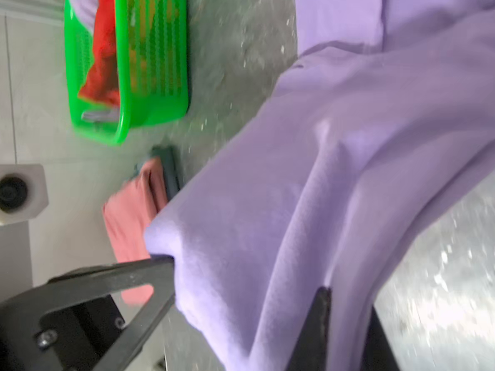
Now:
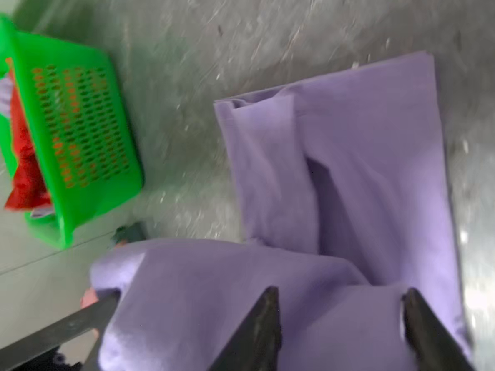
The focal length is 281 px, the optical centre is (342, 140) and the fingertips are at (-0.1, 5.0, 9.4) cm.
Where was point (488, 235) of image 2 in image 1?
out of view
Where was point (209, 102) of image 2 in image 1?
[275, 44]
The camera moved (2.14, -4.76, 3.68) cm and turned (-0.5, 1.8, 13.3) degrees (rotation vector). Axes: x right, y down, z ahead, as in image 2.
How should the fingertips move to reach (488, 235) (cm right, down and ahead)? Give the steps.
Same point in image 1: out of view, so can't triangulate
Depth ≈ 14.9 cm
Right of the camera ≈ 7.8 cm
Down from the camera ≈ 4.7 cm
From the fingertips = (right, down, depth) - fingertips = (7.8, 4.7, 14.9) - (-0.1, 5.0, 9.4) = (7.9, -0.3, 5.5) cm
Between the fingers? no
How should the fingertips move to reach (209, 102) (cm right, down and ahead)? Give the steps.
Same point in image 1: (275, 44)
Lens distortion: small, but non-square pixels can throw off triangulation
Depth ≈ 27.4 cm
Right of the camera ≈ -12.9 cm
Down from the camera ≈ -3.5 cm
From the fingertips = (right, down, depth) - fingertips = (-12.9, -3.5, 27.4) - (-0.1, 5.0, 9.4) = (-12.8, -8.5, 18.0) cm
Between the fingers? no
